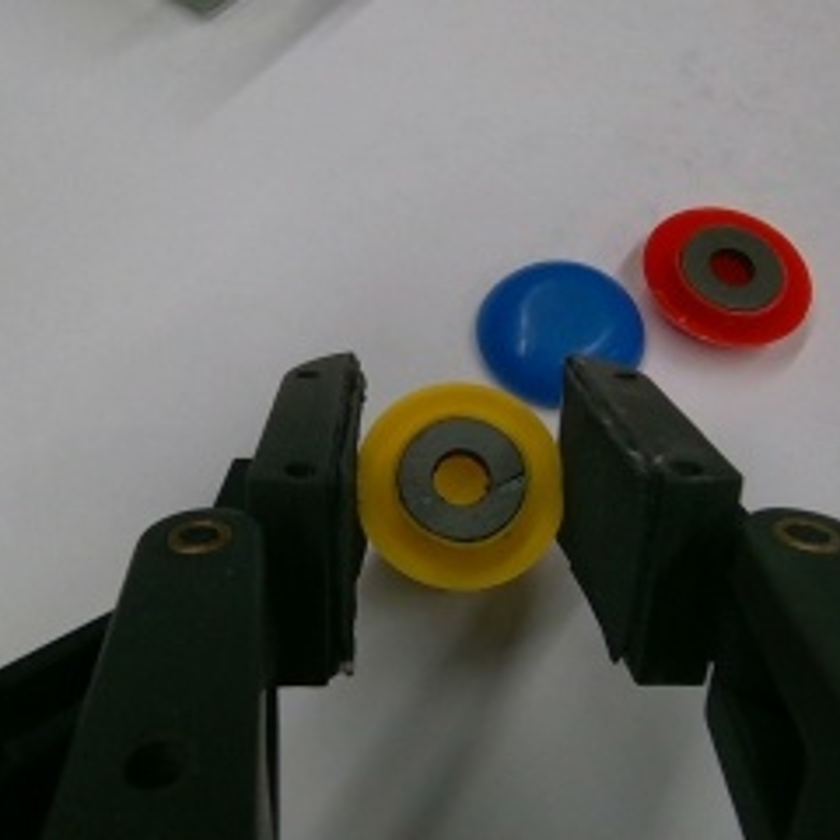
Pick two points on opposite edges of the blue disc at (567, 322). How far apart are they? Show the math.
True size ≈ 2.7 cm
Edge pixels: (488, 366), (623, 292)
Size in pixels = √((623 − 488)² + (366 − 292)²) = 154 px
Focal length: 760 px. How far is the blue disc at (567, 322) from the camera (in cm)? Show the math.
Depth = focal length × true size ÷ size in pixels = 760 × 2.7 ÷ 154 = 13.3 cm
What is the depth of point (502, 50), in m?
0.167
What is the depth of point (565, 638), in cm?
11.4
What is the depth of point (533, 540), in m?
0.095
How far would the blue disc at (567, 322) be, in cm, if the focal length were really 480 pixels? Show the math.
Depth = focal length × true size ÷ size in pixels = 480 × 2.7 ÷ 154 = 8.4 cm
